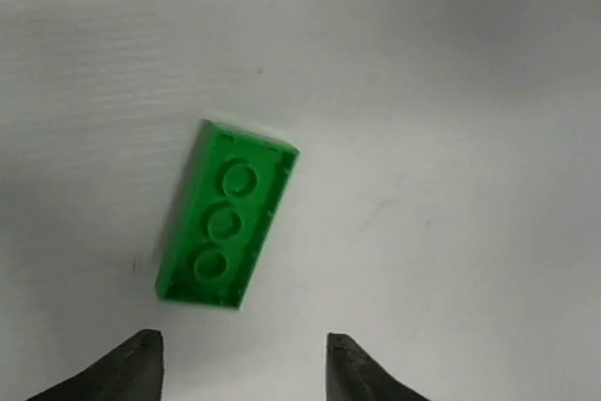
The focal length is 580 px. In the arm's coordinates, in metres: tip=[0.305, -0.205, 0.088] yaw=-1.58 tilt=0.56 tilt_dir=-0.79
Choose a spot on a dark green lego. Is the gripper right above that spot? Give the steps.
Dark green lego: at (242, 169)
Spot straight below the gripper: (178, 253)
Offset right in the picture ≈ 0.024 m
Offset up in the picture ≈ 0.027 m
Picture right, in the arm's axes = (cos(yaw), sin(yaw)) = (cos(-1.58), sin(-1.58)) = (-0.009, -1.000)
Picture up, in the arm's axes = (-sin(yaw), cos(yaw)) = (1.000, -0.009)
Move = offset right × picture right + offset up × picture up = 0.024 × (-0.009, -1.000) + 0.027 × (1.000, -0.009) = (0.027, -0.024) m
Goal = tip + move = (0.305, -0.205) + (0.027, -0.024) = (0.332, -0.229) m
Distance to move = √(0.027² + (-0.024)²) = 0.036 m
Lined up (within 0.02 m)? 0.036 ≥ 0.02, so no
